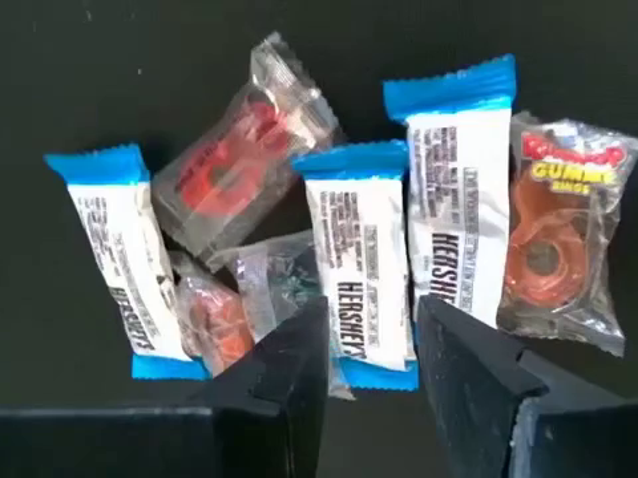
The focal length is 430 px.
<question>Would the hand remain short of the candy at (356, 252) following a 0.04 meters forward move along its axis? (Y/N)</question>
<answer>N</answer>
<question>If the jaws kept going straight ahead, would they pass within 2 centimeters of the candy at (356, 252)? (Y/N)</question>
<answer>Y</answer>
